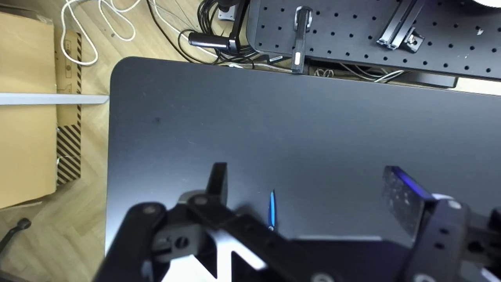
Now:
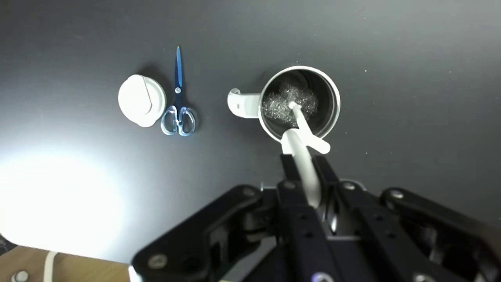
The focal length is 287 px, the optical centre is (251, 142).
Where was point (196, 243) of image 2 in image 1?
on the gripper
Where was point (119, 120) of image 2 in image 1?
hidden
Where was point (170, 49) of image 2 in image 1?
[265, 192]
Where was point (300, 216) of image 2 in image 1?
on the gripper
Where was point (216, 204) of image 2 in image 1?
on the gripper
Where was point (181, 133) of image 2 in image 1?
hidden
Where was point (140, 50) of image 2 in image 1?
[238, 192]
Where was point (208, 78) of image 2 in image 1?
[301, 220]
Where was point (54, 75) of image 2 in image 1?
hidden
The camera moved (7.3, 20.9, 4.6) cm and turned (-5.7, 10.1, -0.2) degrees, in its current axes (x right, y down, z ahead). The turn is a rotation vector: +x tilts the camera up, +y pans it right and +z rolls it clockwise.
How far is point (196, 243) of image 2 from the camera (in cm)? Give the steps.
Match in image 1: it moves with the camera, so can't triangulate
Estimated depth ≈ 9.0 cm
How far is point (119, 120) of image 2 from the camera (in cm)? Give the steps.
Match in image 1: hidden, so can't triangulate
Estimated depth ≈ 55.2 cm
